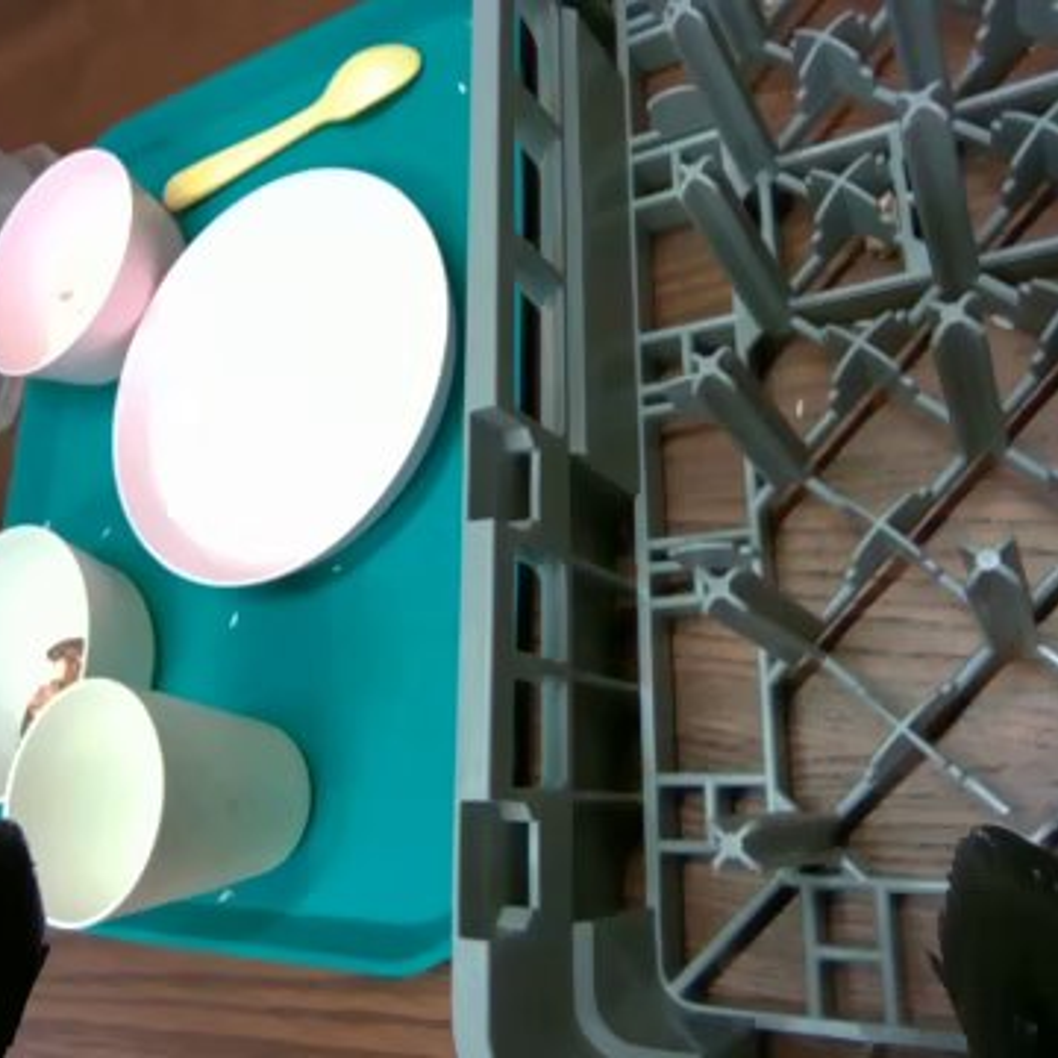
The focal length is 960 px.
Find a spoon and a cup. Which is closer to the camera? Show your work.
Spoon: at (383, 69), depth ≈ 43.6 cm
Cup: at (160, 794), depth ≈ 29.0 cm
Comparison: 29.0 < 43.6
Answer: cup
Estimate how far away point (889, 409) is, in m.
0.29
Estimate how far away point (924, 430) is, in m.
0.28
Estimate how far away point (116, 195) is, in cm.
46.7
